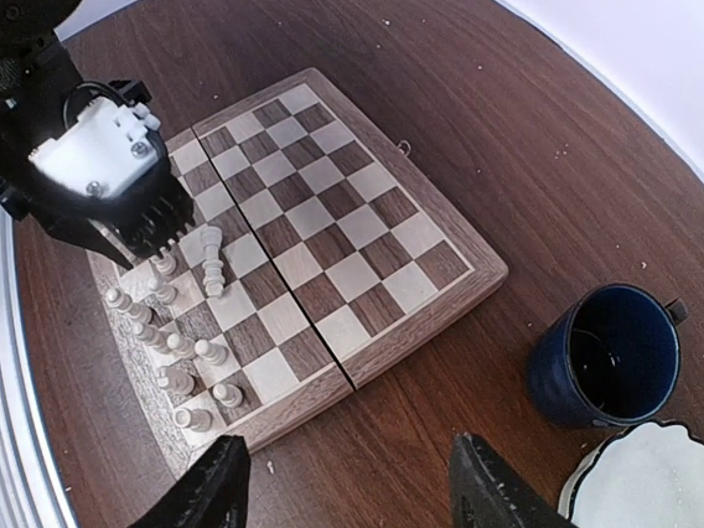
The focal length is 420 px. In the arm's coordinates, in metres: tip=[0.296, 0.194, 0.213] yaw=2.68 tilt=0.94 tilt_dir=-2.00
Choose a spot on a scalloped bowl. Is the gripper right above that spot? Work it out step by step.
Scalloped bowl: at (646, 480)
Spot straight below the gripper: (363, 458)
Error right in the picture ≈ 0.198 m
Error up in the picture ≈ -0.045 m
Picture right, in the arm's axes = (cos(yaw), sin(yaw)) = (cos(2.68), sin(2.68)) = (-0.895, 0.445)
Picture up, in the arm's axes = (-sin(yaw), cos(yaw)) = (-0.445, -0.895)
Move = error right * picture right + error up * picture up = 0.198 * (-0.895, 0.445) + (-0.045) * (-0.445, -0.895) = (-0.157, 0.128) m
New position = tip + move = (0.296, 0.194) + (-0.157, 0.128) = (0.139, 0.322) m
Length of the move = sqrt((-0.157)^2 + 0.128^2) = 0.203 m
Lined up (within 0.02 m)? 0.203 >= 0.02, so no
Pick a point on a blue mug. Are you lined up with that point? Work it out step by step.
Blue mug: at (609, 356)
Spot straight below the gripper: (363, 458)
Error right in the picture ≈ 0.193 m
Error up in the picture ≈ 0.055 m
Picture right, in the arm's axes = (cos(yaw), sin(yaw)) = (cos(2.68), sin(2.68)) = (-0.895, 0.445)
Picture up, in the arm's axes = (-sin(yaw), cos(yaw)) = (-0.445, -0.895)
Move = error right * picture right + error up * picture up = 0.193 * (-0.895, 0.445) + 0.055 * (-0.445, -0.895) = (-0.197, 0.037) m
New position = tip + move = (0.296, 0.194) + (-0.197, 0.037) = (0.099, 0.231) m
Length of the move = sqrt((-0.197)^2 + 0.037^2) = 0.200 m
Lined up (within 0.02 m)? 0.200 >= 0.02, so no
